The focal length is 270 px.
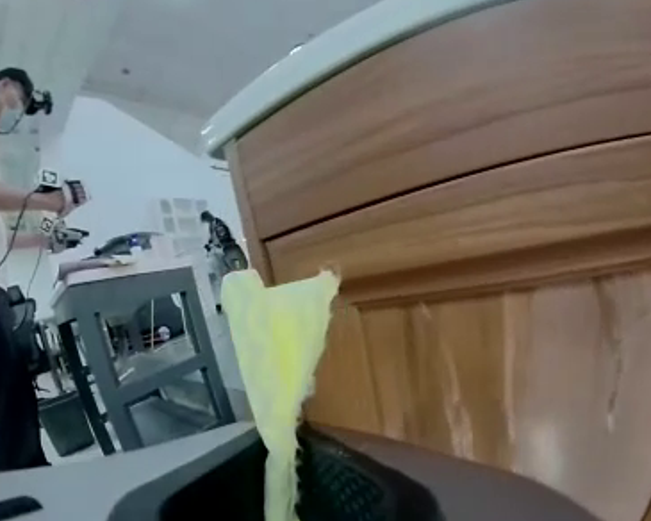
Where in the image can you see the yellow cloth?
[279,347]

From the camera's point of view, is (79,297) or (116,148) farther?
(116,148)

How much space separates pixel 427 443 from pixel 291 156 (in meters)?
0.182

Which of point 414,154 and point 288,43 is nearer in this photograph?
point 414,154

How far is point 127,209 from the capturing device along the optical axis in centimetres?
311.9

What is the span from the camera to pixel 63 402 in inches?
33.43

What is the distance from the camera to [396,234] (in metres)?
0.128

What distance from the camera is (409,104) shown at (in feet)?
0.379

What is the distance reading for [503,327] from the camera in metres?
0.112

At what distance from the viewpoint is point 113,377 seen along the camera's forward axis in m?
0.546

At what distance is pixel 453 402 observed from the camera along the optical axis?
125 millimetres

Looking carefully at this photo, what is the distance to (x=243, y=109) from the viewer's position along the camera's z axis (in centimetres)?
15.6

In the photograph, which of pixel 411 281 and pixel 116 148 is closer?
pixel 411 281

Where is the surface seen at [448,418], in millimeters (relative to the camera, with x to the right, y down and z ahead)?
(68, 82, 126)

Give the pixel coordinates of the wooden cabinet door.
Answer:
(555,347)

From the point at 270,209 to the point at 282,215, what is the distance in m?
0.010

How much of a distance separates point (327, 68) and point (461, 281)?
0.124 meters

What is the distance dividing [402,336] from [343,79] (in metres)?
0.136

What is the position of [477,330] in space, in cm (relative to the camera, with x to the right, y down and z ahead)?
(7.2, 3.2, 11.9)
